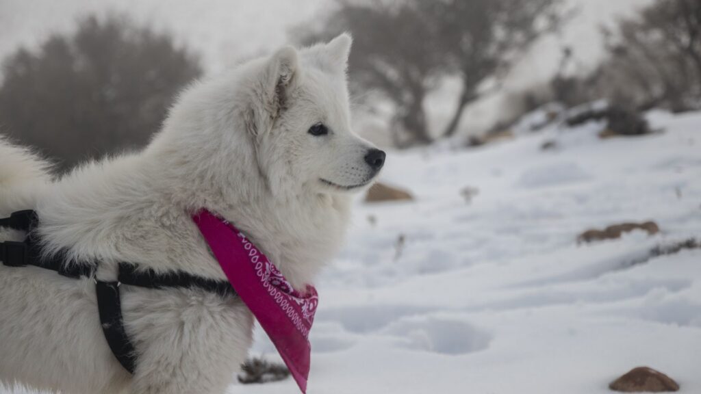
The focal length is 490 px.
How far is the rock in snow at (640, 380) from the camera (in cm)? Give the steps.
Opposite edges: (608, 384), (679, 384)
Real size ≈ 31.2 cm
Apparent size = 679 - 608 = 71 px
Depth = focal length × real size / apparent size = 490 × 31.2 / 71 = 215.3 cm
